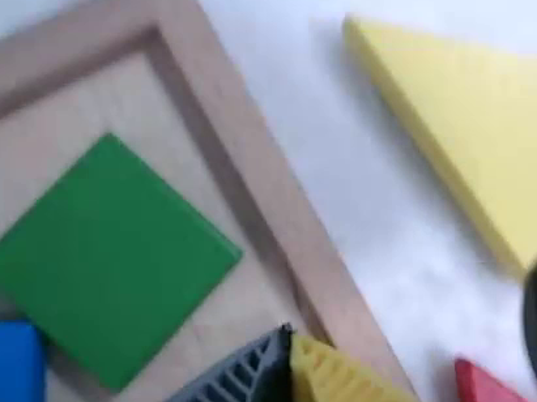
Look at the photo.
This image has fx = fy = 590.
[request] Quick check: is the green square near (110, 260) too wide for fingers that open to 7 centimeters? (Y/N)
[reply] N
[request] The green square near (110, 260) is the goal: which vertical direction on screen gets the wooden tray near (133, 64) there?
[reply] down
